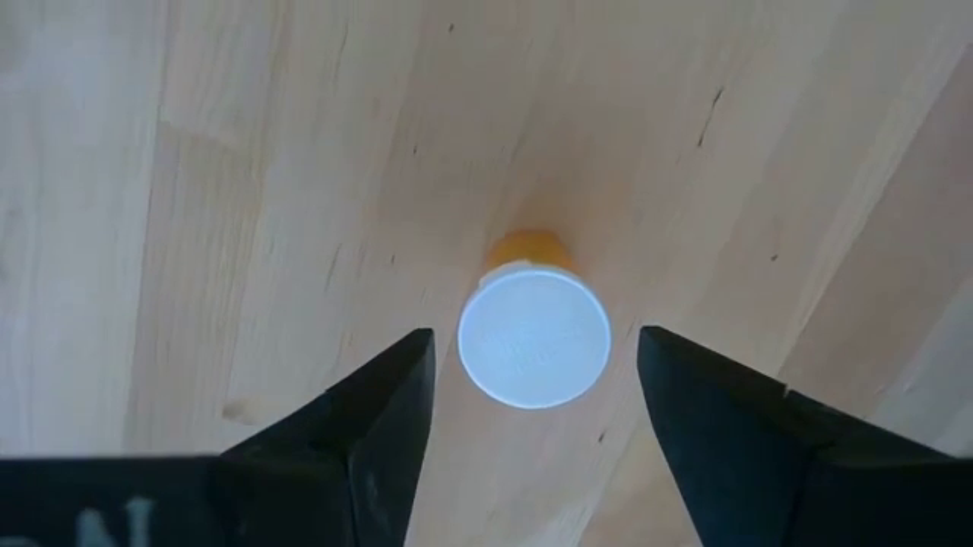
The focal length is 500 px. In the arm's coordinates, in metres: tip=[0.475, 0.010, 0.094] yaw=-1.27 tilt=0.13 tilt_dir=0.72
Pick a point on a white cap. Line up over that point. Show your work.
White cap: at (535, 328)
Where the gripper would land: (525, 308)
Gap right in the picture ~ 0.003 m
Gap up in the picture ~ -0.006 m
Picture right, in the arm's axes = (cos(yaw), sin(yaw)) = (cos(-1.27), sin(-1.27)) = (0.296, -0.955)
Picture up, in the arm's axes = (-sin(yaw), cos(yaw)) = (0.955, 0.296)
Move = gap right * picture right + gap up * picture up = 0.003 * (0.296, -0.955) + (-0.006) * (0.955, 0.296) = (-0.005, -0.005) m
New position = tip + move = (0.475, 0.010) + (-0.005, -0.005) = (0.470, 0.005) m
Length of the move = sqrt((-0.005)**2 + (-0.005)**2) = 0.007 m
Lined up already (within 0.02 m)? 0.007 < 0.02, so yes
